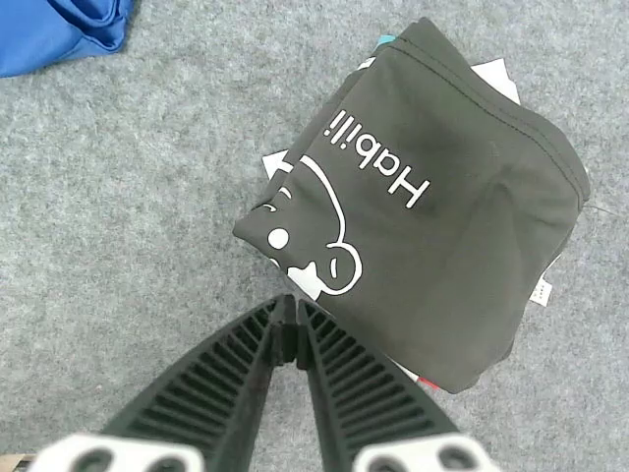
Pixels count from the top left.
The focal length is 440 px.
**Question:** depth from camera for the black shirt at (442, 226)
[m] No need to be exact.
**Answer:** 0.25 m

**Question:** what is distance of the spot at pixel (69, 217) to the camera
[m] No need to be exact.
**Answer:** 0.26 m

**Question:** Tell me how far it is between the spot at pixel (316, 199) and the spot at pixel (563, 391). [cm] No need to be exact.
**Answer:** 28 cm

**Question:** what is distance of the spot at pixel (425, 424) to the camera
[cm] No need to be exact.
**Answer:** 8 cm

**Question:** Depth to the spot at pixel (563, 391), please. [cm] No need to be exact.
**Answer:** 36 cm

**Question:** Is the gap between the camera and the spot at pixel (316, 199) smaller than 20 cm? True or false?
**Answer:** false

